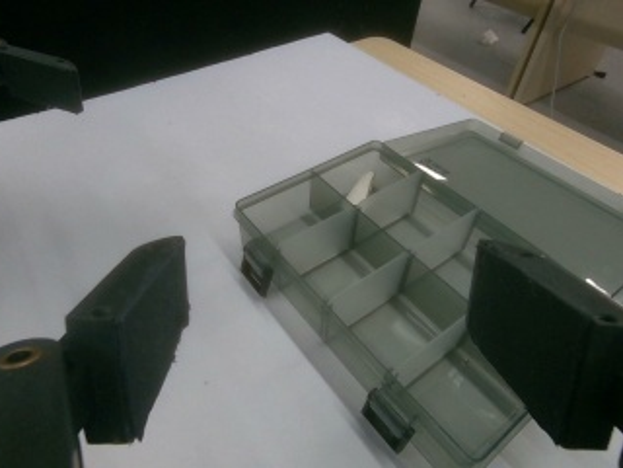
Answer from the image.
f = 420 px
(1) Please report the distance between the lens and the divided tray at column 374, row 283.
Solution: Around 0.246 m.
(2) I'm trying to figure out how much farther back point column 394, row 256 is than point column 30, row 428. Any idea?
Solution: Around 0.222 m, I think.
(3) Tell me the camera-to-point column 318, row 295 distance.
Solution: About 0.228 m from the camera.
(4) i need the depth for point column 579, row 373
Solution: 0.068 m.
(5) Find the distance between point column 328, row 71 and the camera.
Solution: It's about 0.495 m away.
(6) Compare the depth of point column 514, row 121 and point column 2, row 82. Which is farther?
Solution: I think point column 514, row 121.
